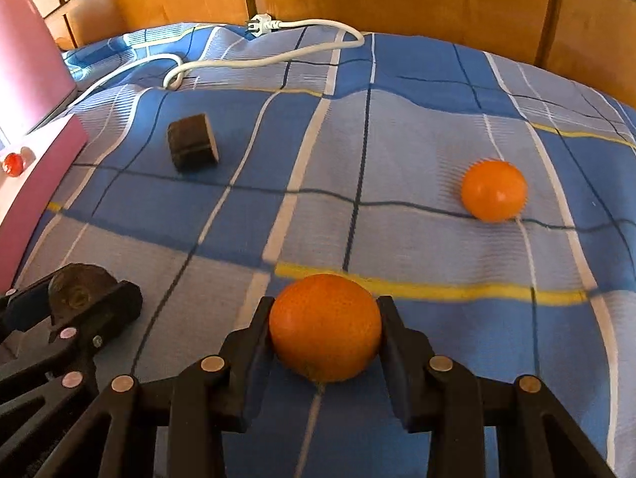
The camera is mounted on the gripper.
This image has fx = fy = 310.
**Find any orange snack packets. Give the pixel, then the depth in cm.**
not in this picture

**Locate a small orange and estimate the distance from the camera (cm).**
[494, 190], 13.6 centimetres

